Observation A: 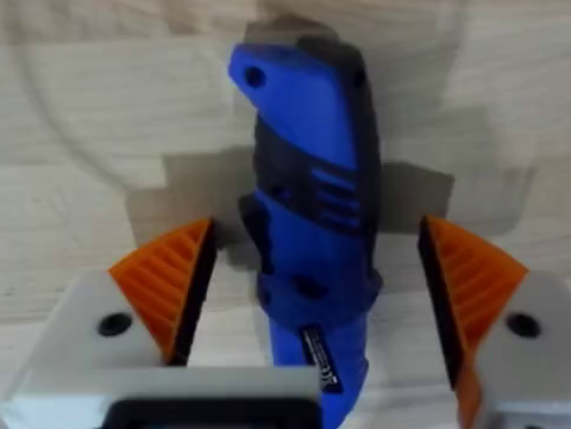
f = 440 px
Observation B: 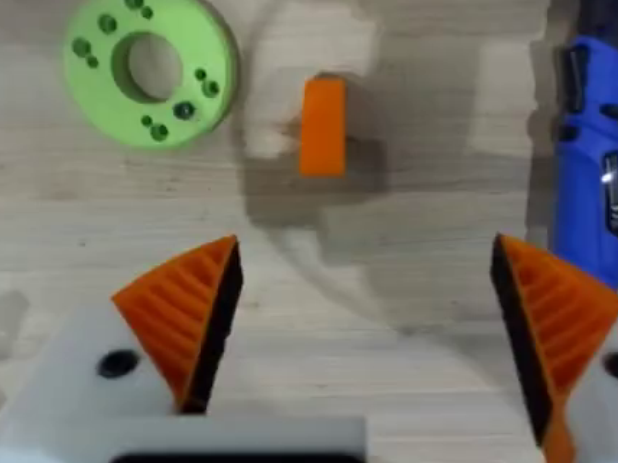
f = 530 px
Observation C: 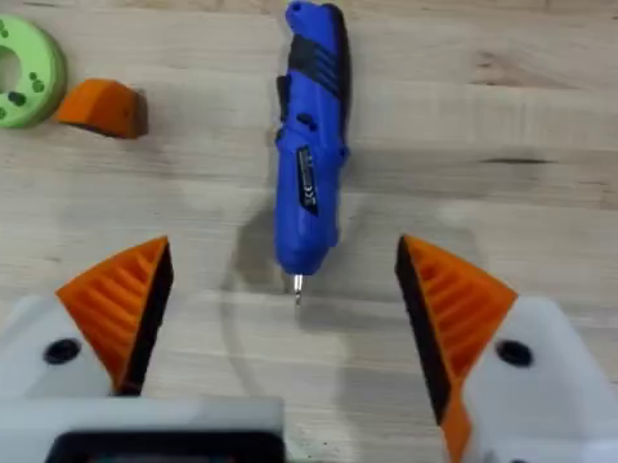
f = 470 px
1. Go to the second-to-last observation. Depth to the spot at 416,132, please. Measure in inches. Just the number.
12.2
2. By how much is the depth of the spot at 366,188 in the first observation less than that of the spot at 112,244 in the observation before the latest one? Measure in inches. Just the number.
7.4
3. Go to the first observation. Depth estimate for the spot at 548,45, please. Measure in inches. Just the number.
6.3
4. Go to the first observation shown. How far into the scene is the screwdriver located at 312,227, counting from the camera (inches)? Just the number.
6.2
